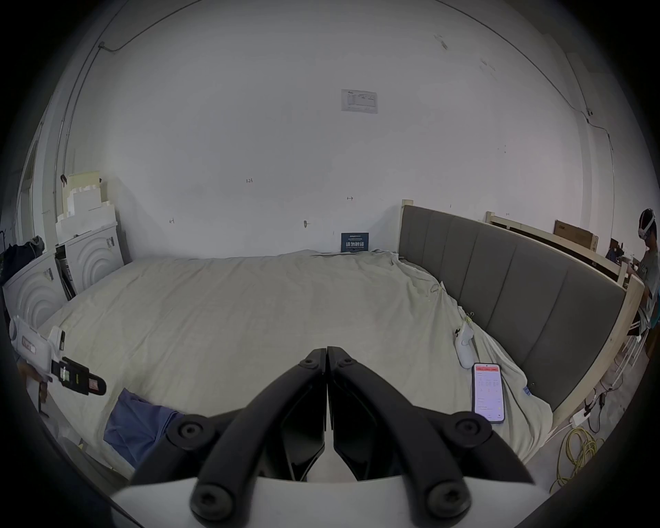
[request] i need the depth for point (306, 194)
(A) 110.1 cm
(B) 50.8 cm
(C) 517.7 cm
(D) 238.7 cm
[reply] A
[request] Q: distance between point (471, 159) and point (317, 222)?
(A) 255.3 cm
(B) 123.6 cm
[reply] B
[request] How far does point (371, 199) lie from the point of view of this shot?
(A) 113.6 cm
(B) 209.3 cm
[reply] A
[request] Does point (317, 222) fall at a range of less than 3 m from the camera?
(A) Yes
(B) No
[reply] A
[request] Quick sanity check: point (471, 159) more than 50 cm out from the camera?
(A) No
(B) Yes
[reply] B
